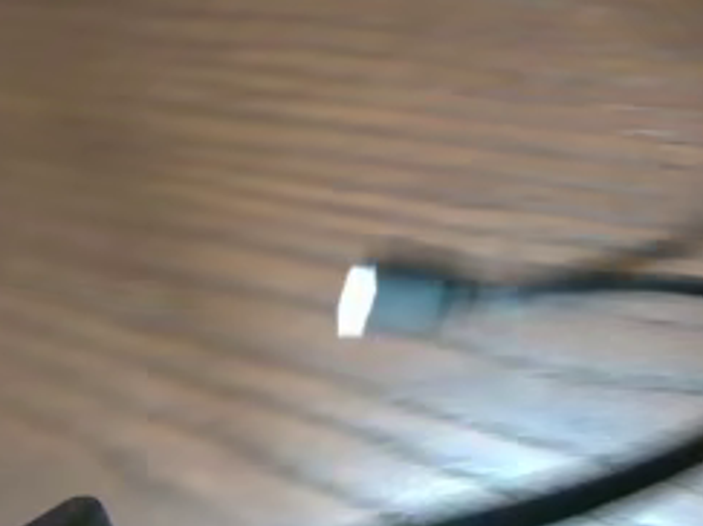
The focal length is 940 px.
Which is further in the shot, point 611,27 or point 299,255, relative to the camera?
point 299,255

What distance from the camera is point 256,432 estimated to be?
0.257 meters

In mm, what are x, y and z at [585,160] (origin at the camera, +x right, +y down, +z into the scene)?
(55, -24, 213)

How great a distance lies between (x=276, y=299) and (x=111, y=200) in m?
0.055

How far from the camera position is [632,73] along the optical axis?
20.6cm

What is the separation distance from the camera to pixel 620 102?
0.682 ft

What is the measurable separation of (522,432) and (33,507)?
0.149 meters

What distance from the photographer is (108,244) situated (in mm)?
269

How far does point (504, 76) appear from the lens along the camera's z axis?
0.219 m

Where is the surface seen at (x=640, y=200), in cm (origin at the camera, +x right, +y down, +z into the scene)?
(6.7, -1.4, 20.9)

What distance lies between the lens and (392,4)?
0.228m

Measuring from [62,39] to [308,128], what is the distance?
7.7cm

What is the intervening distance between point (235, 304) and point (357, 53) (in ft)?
0.240

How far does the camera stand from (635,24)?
0.672ft

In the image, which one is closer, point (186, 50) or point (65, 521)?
point (65, 521)

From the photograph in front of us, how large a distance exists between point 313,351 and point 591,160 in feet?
0.285

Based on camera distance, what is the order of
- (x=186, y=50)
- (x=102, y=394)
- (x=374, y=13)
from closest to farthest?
(x=374, y=13) < (x=186, y=50) < (x=102, y=394)

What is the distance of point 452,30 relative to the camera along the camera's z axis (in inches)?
8.76

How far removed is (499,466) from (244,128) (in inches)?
4.22

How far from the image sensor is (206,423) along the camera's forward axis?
0.263m

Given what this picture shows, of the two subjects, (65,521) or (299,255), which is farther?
(299,255)

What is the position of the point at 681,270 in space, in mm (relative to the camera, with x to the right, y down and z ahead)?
(75, 2, 206)

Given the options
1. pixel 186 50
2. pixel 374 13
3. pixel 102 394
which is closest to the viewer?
pixel 374 13
